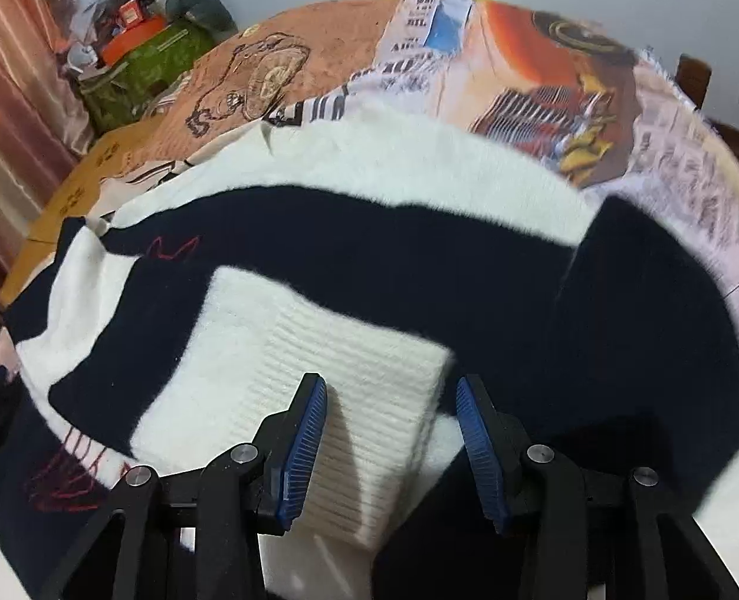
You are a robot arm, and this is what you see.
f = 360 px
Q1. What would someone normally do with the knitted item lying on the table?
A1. Wear it to keep warm

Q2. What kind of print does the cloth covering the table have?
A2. Vintage cars and newspaper-style lettering

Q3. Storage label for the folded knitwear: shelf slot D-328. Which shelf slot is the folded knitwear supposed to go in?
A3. The folded knitwear should go in shelf slot D-328.

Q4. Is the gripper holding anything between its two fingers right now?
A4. No, its fingers are open and nothing is gripped between them.

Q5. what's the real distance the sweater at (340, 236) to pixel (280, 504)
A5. 12.3 centimeters.

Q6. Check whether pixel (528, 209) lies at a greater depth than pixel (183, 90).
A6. No.

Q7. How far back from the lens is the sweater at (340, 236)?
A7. 16.5 centimeters.

